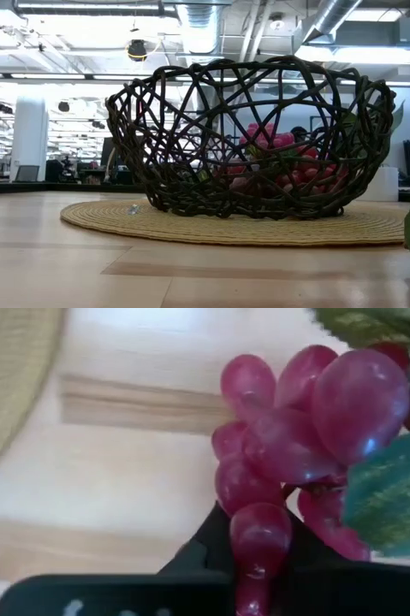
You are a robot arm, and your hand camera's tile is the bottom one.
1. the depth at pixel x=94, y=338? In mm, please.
approx. 132 mm
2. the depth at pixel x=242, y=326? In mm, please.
approx. 131 mm
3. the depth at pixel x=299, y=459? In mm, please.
approx. 77 mm
